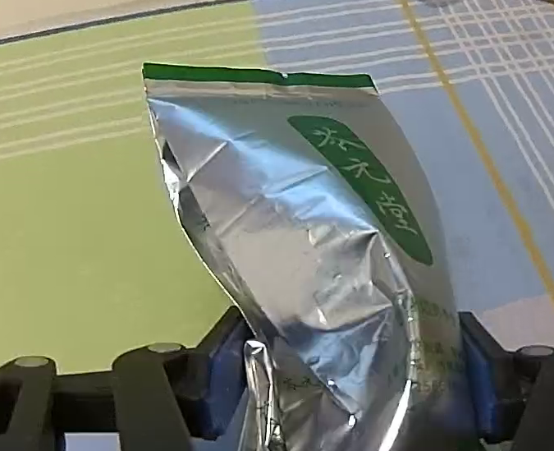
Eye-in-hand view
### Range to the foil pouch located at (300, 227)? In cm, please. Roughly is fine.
Roughly 14 cm.

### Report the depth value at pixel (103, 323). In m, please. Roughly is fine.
I'd estimate 0.19 m.

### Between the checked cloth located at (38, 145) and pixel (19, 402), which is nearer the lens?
That's pixel (19, 402).

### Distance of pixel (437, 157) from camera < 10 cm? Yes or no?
No

